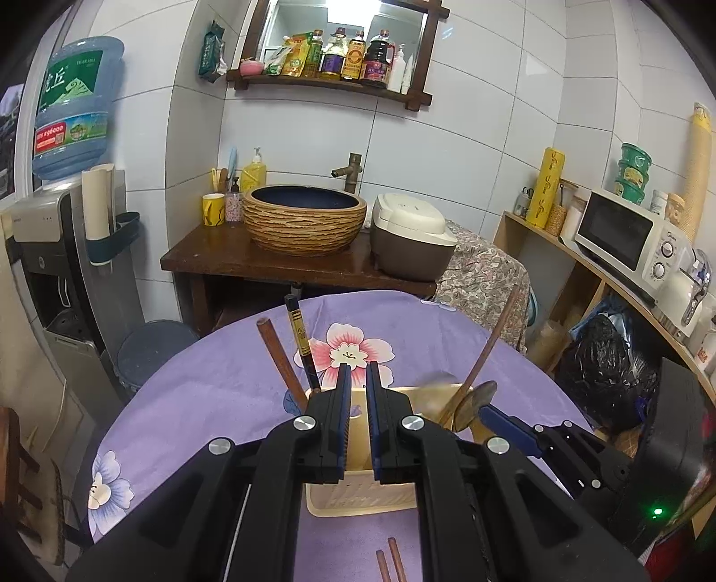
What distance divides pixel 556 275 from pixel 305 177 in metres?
1.15

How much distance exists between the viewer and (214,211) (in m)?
0.83

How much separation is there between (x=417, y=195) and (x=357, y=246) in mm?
410

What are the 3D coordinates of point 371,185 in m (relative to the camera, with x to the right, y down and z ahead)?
(0.051, -0.458, 1.032)

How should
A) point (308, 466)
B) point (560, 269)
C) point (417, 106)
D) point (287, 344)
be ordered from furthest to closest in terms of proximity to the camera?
point (560, 269) > point (417, 106) > point (287, 344) > point (308, 466)

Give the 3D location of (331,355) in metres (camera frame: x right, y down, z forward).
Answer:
(-0.044, 0.089, 0.437)

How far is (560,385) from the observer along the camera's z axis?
0.69m

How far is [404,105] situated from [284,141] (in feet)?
1.58

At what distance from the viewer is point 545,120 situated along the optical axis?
2.865 ft

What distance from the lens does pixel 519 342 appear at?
918mm

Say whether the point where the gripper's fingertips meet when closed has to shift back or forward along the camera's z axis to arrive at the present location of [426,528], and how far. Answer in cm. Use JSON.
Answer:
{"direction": "back", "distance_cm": 8.9}

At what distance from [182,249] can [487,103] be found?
4.186 ft

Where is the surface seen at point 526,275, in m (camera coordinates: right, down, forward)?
(0.562, -0.084, 0.793)

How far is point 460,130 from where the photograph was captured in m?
0.92

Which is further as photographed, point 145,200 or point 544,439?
point 145,200

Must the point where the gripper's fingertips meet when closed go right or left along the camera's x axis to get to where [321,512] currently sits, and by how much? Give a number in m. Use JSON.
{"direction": "left", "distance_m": 0.039}

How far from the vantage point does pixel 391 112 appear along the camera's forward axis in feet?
2.86

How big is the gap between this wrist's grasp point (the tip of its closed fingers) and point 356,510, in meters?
0.21

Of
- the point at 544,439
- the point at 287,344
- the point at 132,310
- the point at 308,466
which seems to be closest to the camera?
the point at 308,466

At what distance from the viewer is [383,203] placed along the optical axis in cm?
70.6

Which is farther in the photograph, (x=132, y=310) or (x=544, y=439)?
(x=132, y=310)

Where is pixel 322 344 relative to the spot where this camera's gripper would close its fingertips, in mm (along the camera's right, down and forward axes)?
(-59, 39, 323)

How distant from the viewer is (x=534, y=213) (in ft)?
3.11

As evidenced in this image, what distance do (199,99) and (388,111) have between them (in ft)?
2.24

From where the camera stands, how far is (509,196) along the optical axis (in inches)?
43.03

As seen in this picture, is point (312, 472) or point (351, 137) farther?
point (351, 137)

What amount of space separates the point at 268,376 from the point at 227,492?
342 mm
